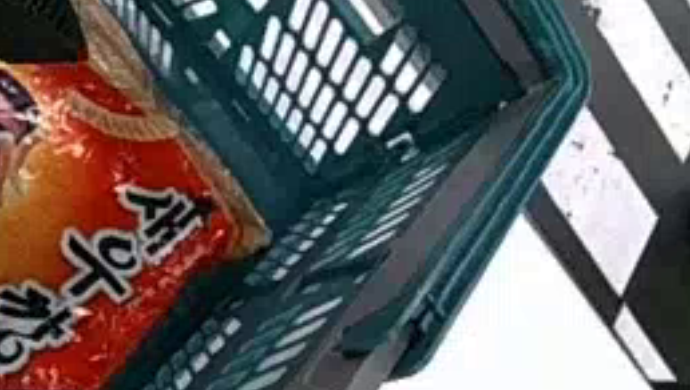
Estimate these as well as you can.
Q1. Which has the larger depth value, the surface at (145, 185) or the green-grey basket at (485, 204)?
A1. The surface at (145, 185)

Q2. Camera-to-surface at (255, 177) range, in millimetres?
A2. Approx. 293 millimetres

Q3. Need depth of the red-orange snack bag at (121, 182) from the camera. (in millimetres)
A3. Approx. 208 millimetres

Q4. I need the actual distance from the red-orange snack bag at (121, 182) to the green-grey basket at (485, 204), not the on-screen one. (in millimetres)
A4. Approx. 130 millimetres

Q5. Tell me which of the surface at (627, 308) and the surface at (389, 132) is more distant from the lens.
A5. The surface at (627, 308)

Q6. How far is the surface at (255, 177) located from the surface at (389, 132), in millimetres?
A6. Approx. 79 millimetres

